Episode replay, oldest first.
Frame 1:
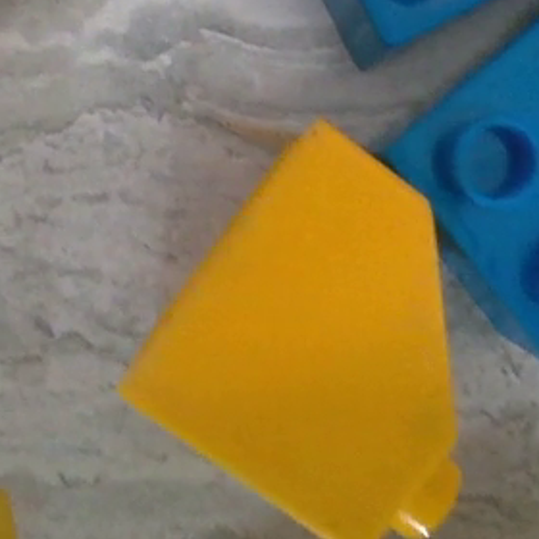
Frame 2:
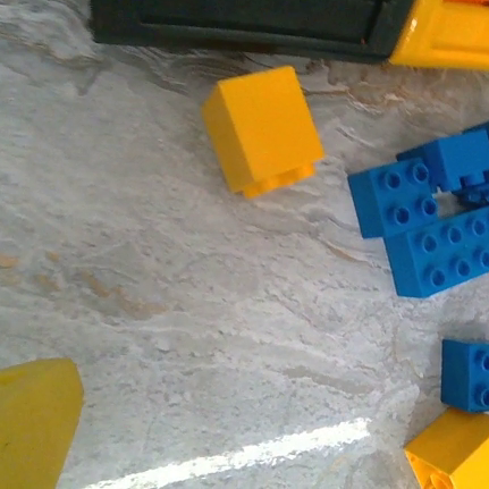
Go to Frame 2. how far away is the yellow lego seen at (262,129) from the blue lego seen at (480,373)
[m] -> 0.154 m or so.
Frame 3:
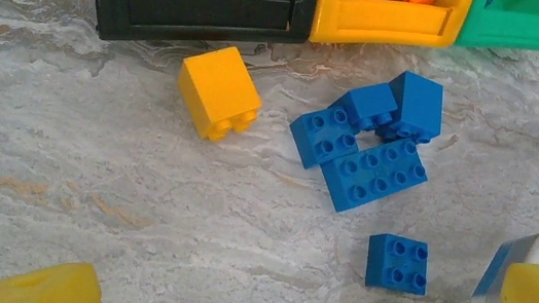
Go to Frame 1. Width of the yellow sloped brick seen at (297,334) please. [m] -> Roughly 0.028 m.
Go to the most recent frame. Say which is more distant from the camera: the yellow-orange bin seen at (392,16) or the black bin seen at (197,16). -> The yellow-orange bin is further away.
